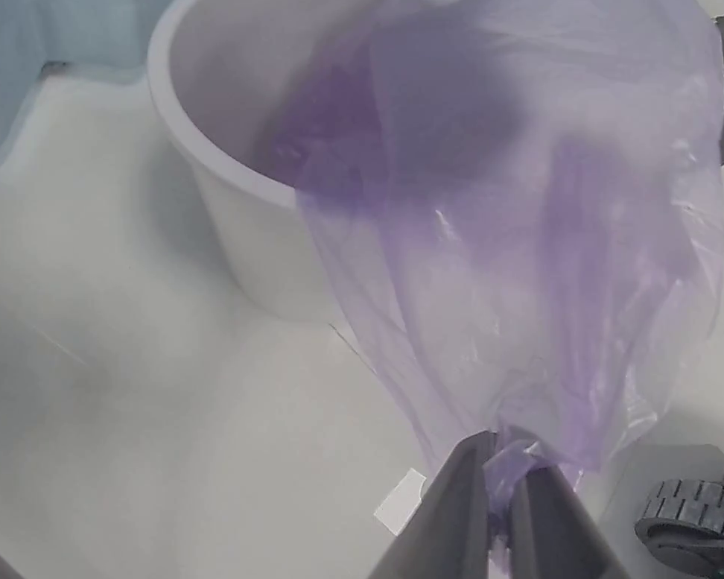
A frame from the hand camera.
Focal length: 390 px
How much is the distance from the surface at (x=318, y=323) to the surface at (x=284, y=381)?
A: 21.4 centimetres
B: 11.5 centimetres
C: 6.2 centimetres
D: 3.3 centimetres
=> C
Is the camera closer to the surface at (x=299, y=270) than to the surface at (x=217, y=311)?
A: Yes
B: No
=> A
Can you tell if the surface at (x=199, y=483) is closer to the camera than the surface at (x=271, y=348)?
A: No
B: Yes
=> B
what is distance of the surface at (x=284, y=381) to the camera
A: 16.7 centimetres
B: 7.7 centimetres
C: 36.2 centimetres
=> C
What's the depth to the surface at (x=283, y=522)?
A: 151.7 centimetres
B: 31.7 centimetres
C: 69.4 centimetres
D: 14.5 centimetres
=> B
